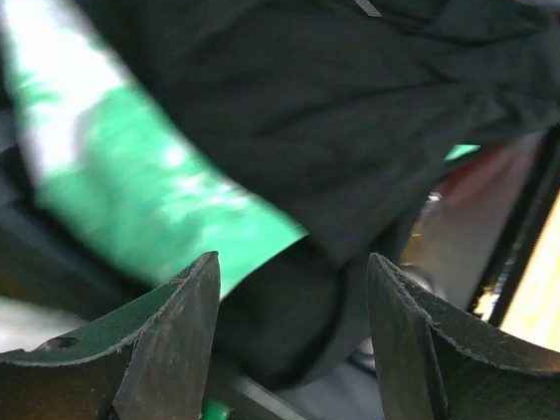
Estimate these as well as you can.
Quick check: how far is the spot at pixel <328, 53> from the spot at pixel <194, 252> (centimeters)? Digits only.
12.8
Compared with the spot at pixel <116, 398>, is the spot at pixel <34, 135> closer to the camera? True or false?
False
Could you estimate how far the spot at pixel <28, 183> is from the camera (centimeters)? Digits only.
20.8
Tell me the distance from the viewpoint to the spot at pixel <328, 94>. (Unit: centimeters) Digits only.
22.5
